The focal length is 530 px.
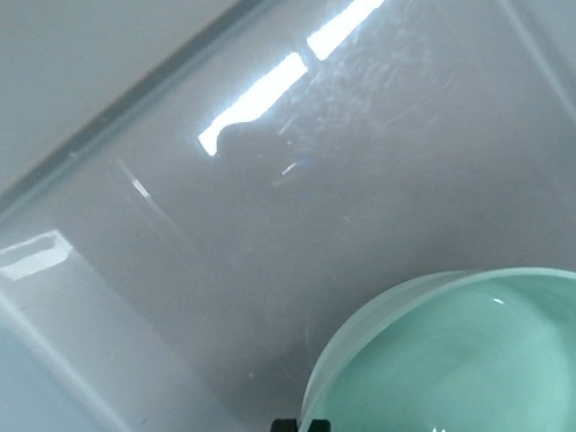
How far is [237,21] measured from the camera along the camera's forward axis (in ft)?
0.60

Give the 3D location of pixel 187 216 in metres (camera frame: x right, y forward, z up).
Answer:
(-0.036, 0.196, 0.000)

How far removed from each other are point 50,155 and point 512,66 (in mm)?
163

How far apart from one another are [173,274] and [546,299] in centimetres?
13.2

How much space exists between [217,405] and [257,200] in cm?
8.2

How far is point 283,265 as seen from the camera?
19.7 cm

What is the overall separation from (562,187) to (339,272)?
88 mm

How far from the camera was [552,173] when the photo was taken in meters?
0.19

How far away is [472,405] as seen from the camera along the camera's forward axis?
0.624 ft

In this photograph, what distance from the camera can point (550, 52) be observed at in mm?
180

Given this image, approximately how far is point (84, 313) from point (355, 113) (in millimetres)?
124

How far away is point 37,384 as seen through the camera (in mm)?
201

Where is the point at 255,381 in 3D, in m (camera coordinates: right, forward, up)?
(-0.012, 0.205, -0.065)

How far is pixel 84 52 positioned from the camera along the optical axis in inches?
7.42

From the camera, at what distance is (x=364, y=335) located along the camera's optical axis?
0.14 m

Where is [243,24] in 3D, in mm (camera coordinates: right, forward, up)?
(-14, 183, 64)

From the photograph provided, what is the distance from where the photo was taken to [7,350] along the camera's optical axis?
20.0 centimetres

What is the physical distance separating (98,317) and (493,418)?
15.3cm
